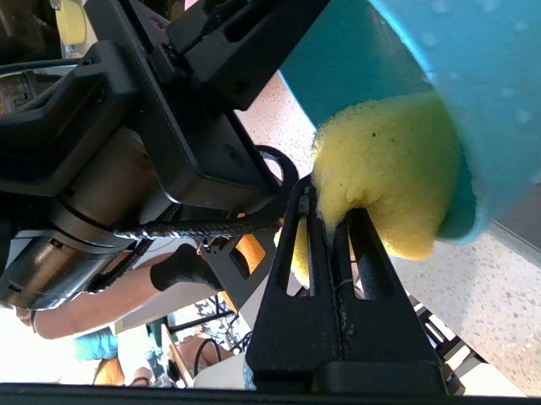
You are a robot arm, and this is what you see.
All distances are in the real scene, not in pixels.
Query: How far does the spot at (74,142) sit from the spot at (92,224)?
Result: That's roughly 44 mm.
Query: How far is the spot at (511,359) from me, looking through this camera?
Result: Roughly 272 mm.
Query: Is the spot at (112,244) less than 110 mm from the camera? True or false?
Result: false
